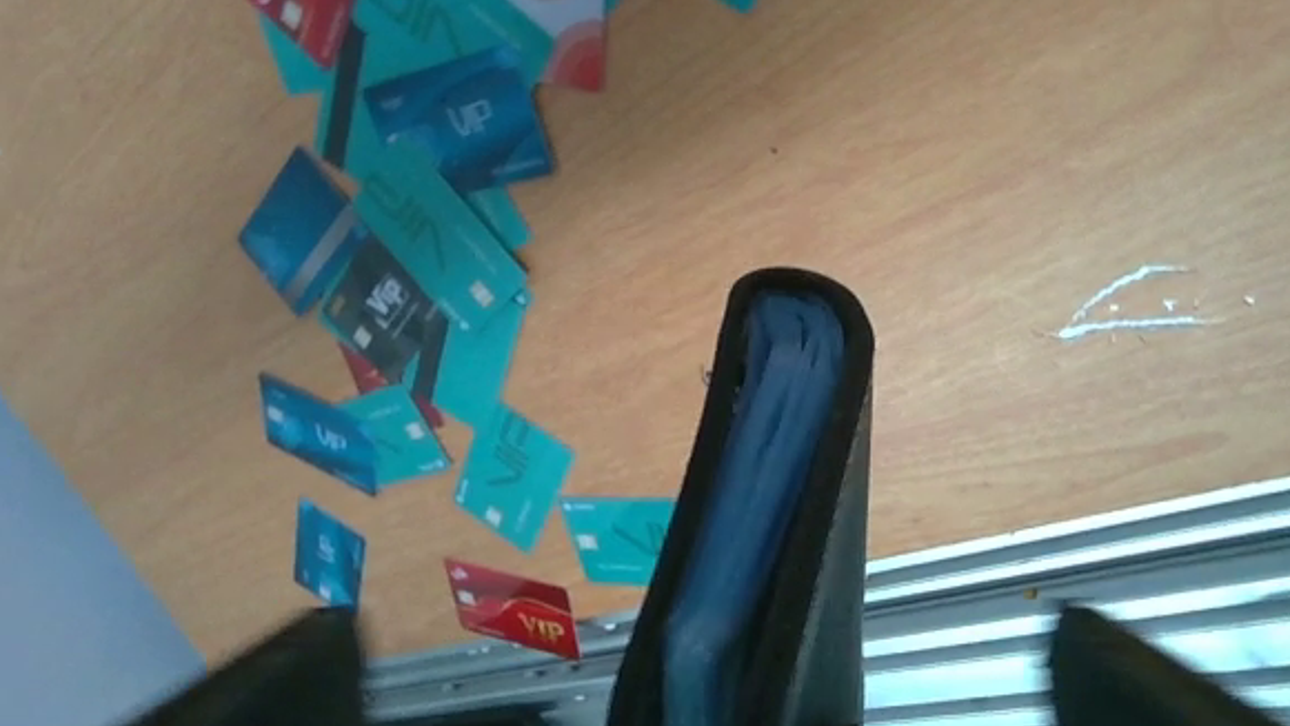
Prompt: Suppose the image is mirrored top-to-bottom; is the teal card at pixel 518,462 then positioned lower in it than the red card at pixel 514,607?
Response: Yes.

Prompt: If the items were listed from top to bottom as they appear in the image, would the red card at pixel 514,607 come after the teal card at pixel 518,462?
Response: Yes.

